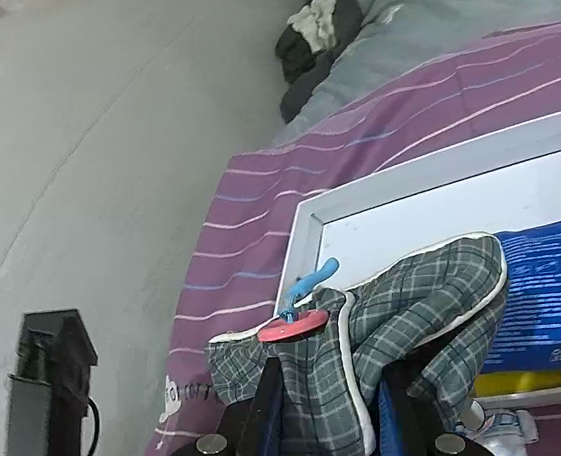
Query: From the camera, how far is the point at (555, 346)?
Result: about 6.1 inches
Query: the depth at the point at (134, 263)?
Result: about 21.6 inches
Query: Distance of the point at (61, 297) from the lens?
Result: about 18.1 inches
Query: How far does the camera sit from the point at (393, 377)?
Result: about 3.7 inches
